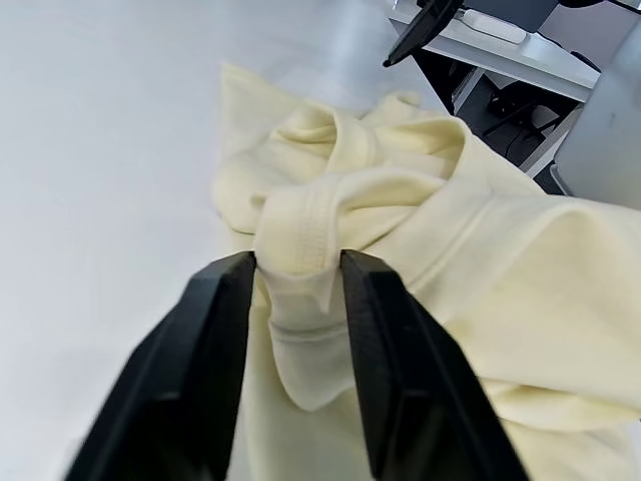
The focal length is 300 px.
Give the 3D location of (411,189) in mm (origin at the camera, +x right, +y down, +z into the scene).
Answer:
(37, -26, 124)

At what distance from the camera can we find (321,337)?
0.103 m

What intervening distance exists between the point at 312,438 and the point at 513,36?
42.82 inches

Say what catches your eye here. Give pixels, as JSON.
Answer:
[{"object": "T-shirt", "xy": [480, 251]}]

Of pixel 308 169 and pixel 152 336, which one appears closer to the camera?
pixel 152 336

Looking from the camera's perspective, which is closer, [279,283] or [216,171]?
[279,283]

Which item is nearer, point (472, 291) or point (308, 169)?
point (472, 291)

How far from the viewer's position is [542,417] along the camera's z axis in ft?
0.372

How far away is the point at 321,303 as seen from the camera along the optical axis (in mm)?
100

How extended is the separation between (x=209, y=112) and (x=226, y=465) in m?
0.209

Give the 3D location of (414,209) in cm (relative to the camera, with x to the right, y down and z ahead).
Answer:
(3.9, -1.8, 12.4)

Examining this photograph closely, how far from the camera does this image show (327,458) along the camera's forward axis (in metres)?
0.093

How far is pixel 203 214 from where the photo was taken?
0.485 ft

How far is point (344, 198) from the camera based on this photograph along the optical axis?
0.348 feet

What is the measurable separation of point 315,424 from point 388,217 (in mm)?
79

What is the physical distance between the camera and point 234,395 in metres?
0.072

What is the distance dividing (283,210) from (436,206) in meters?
0.058

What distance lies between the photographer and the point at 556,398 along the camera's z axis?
0.372 ft
